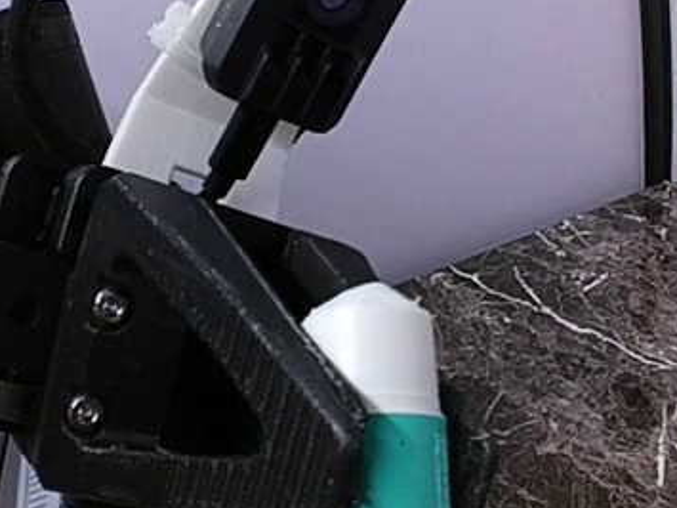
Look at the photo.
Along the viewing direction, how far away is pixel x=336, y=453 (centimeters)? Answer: 7.7 centimetres.
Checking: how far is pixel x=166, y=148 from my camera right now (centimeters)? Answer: 15.7 centimetres.
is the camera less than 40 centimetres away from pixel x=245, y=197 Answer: Yes.
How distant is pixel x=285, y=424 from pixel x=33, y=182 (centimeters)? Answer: 8.4 centimetres.
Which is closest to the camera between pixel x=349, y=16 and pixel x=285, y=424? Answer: Pixel x=285, y=424.
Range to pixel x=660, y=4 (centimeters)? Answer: 73.2 centimetres.
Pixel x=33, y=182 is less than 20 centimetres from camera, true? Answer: Yes.
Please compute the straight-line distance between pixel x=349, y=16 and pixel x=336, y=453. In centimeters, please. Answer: 10.3 centimetres.
